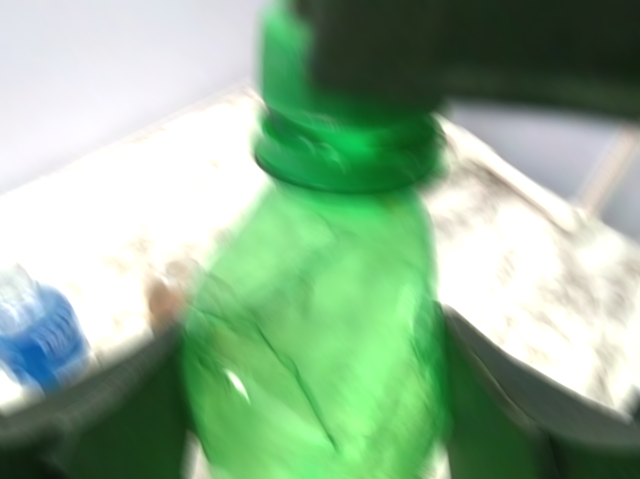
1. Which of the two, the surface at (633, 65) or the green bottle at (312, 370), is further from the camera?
The green bottle at (312, 370).
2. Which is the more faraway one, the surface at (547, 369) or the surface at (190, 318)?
The surface at (547, 369).
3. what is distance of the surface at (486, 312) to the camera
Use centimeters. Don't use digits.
Sixty-seven centimetres.
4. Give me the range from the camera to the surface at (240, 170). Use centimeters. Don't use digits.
Eighty centimetres.
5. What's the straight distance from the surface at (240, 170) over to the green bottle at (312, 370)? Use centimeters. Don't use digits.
Seventy-two centimetres.
